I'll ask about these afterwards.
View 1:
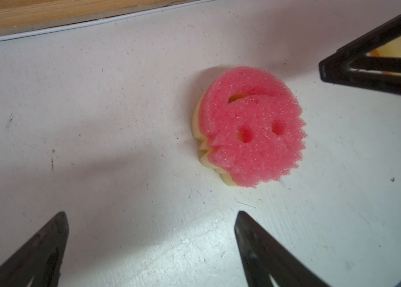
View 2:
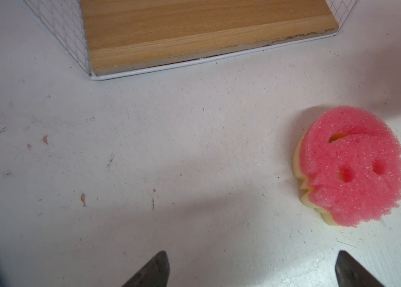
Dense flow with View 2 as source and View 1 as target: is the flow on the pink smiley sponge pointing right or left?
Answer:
Left
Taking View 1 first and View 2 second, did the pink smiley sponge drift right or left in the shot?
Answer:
Right
